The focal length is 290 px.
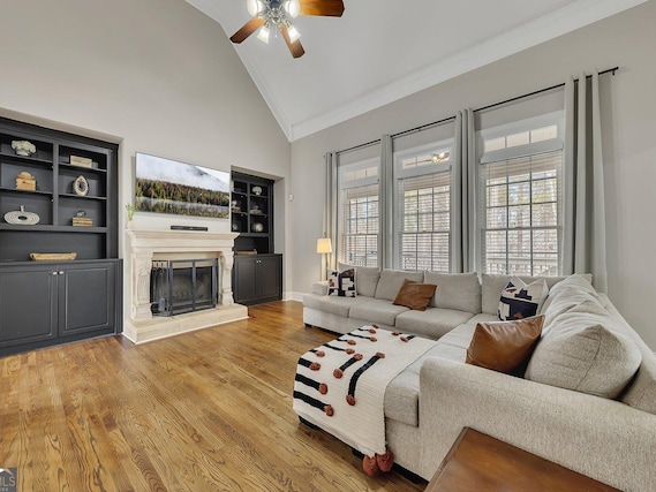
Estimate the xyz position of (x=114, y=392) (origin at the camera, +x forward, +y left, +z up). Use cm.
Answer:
(233, 182, -124)

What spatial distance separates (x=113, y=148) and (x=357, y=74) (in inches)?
158

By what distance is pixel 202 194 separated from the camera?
15.5 feet

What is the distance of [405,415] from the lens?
1551 mm

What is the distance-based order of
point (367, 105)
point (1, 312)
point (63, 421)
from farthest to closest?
point (367, 105) → point (1, 312) → point (63, 421)

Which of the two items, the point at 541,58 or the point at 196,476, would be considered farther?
the point at 541,58

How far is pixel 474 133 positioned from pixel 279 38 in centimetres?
357

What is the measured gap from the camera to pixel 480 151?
406 cm

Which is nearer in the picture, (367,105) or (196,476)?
(196,476)

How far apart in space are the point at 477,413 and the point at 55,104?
5.12 meters

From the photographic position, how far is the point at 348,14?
4159 mm

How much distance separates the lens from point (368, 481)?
1565 mm

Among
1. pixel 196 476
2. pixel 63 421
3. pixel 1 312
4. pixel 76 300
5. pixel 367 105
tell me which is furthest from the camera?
pixel 367 105

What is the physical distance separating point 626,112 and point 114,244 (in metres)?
6.46

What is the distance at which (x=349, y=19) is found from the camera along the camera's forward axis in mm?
4215

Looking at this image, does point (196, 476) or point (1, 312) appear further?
point (1, 312)

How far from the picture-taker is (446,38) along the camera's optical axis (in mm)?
4005

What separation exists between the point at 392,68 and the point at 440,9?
94 centimetres

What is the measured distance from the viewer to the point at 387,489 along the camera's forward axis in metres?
1.52

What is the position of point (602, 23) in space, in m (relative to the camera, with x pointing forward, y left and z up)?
(3.29, -2.96, 2.42)

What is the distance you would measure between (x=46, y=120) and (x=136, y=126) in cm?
99

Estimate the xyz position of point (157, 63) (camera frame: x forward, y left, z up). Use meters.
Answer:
(4.24, 2.63, 2.79)

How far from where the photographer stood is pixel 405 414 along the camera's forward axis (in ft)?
5.08
